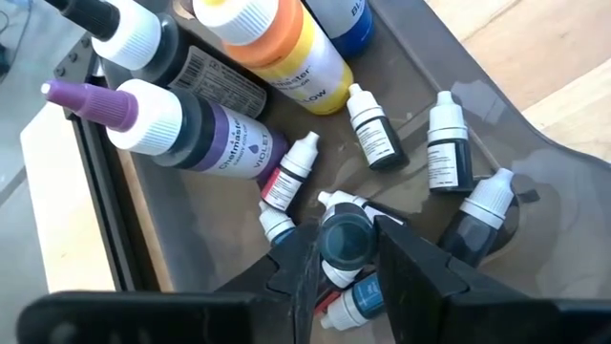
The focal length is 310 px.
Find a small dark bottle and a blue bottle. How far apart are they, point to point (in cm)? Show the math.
Small dark bottle: at (451, 173), depth ~ 14.0 cm
Blue bottle: at (345, 15), depth ~ 15.6 cm
Gap in the image plane ~ 9.2 cm
Depth gap = 15.6 - 14.0 = 1.6 cm
Straight-line distance = sqrt(gap in the image plane**2 + depth gap**2) = sqrt(9.2**2 + 1.6**2) = 9.3 cm
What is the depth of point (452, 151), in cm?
14.1
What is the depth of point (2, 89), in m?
2.204
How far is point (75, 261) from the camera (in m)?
0.283
